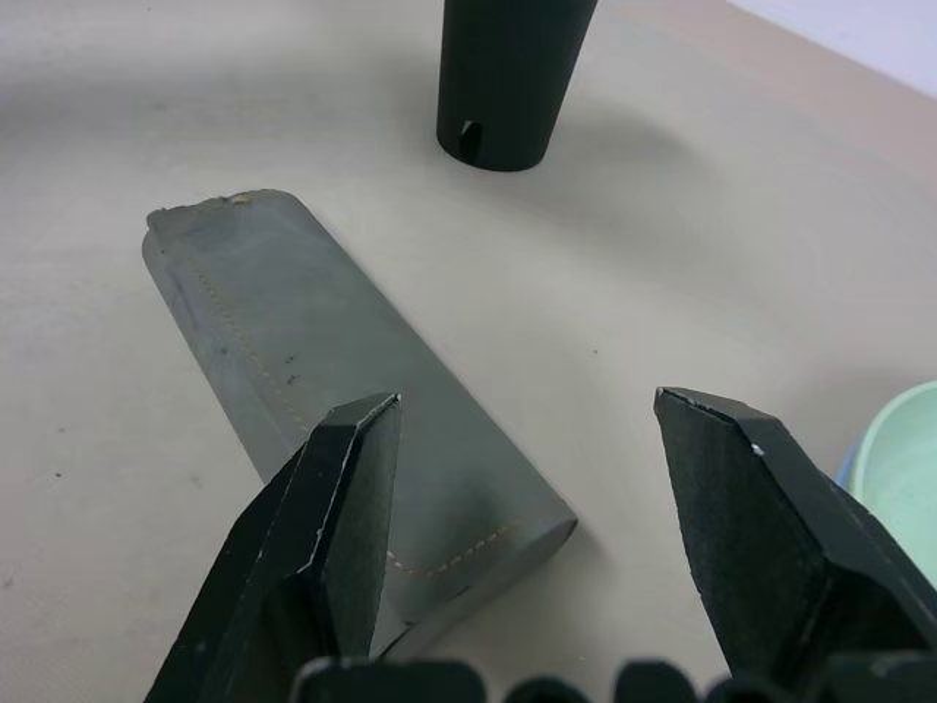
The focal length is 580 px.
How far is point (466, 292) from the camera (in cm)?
21.7
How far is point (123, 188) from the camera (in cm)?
22.9
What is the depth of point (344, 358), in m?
0.151
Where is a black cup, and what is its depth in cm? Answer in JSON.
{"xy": [508, 50], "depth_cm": 23.9}
